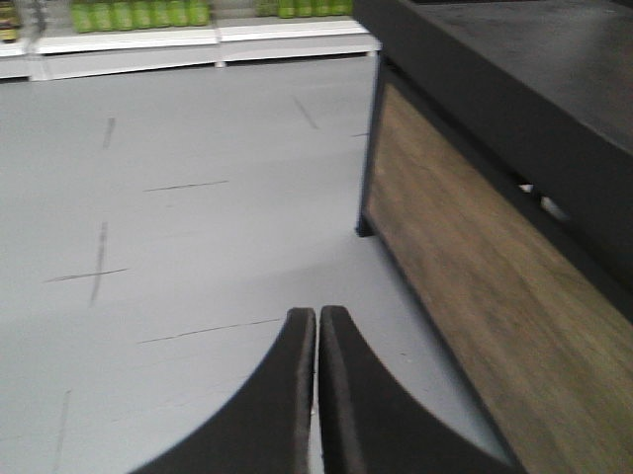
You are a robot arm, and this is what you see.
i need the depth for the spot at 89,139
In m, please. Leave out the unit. 2.08
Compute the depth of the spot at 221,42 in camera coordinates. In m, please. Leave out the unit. 2.70
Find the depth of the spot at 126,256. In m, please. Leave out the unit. 1.49
